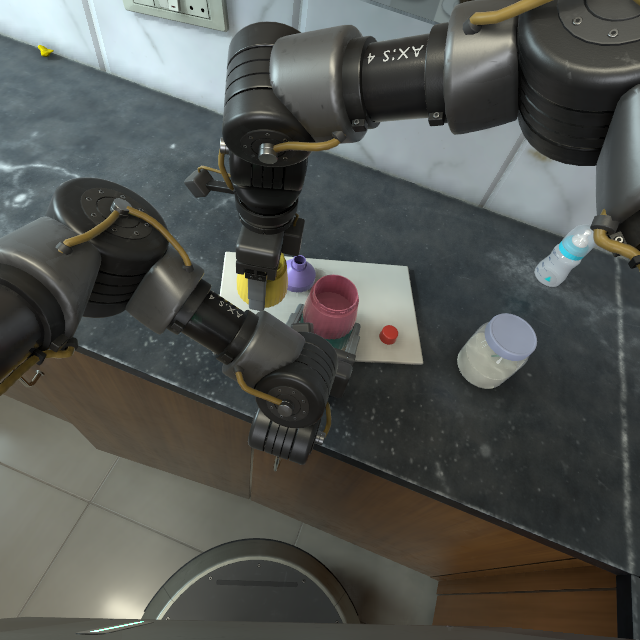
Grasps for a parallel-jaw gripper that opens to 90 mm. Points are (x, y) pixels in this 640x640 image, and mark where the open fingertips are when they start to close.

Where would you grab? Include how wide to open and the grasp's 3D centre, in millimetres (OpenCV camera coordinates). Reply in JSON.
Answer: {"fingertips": [[479, 323], [527, 365]], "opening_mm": 90, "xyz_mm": [272, 36, 655]}

